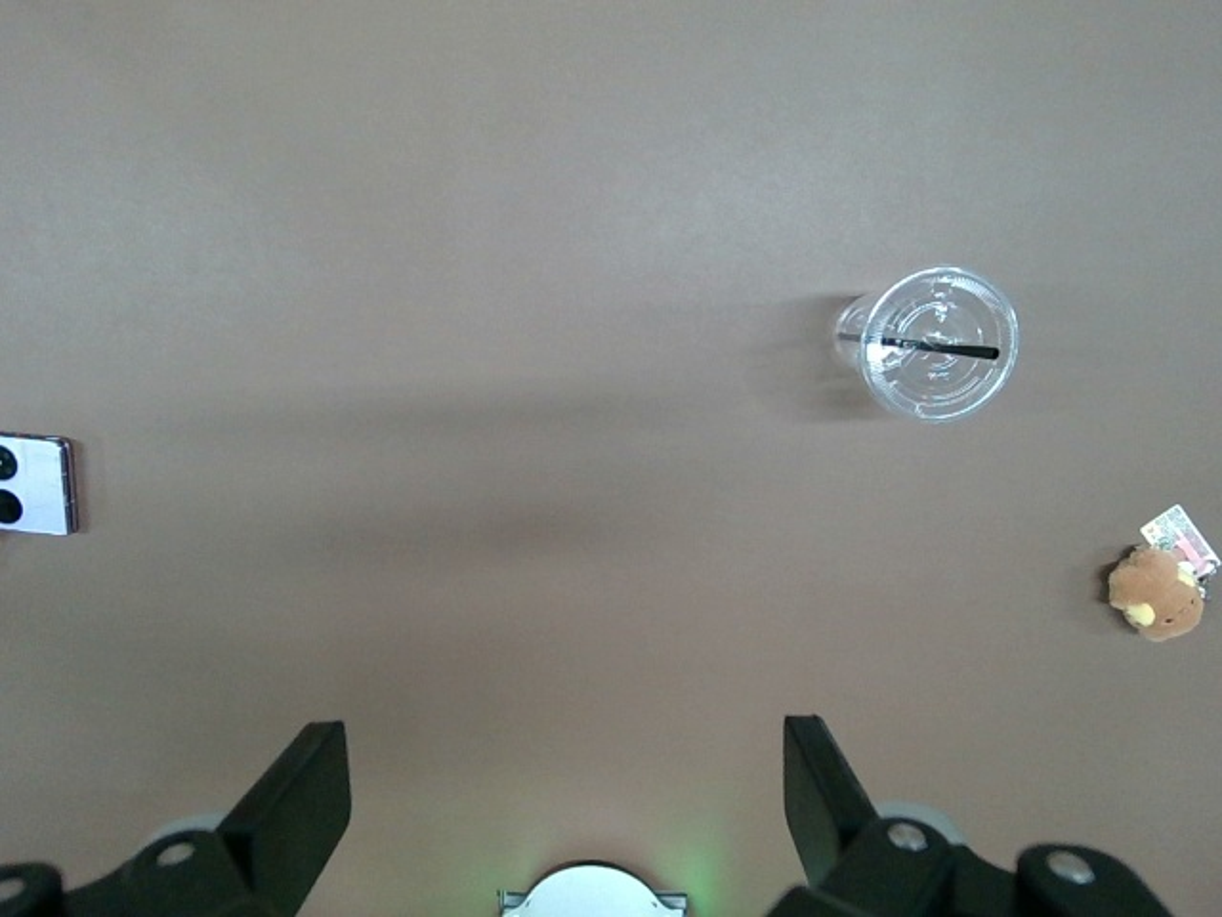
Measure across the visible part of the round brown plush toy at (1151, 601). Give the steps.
Physical span: about 5.9 cm
Endpoints: (1130, 622), (1183, 570)
Span in pixels = sqrt((1183 - 1130)^2 + (622 - 570)^2) = 74 px
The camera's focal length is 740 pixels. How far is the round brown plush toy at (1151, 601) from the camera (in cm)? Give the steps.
Distance from the camera = focal length * physical span / span in pixels = 740 * 5.9 / 74 = 59.0 cm
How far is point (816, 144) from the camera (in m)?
0.566
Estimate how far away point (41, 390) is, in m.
0.635
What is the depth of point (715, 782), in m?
0.693
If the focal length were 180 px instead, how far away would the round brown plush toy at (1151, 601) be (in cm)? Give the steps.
Distance from the camera = focal length * physical span / span in pixels = 180 * 5.9 / 74 = 14.4 cm
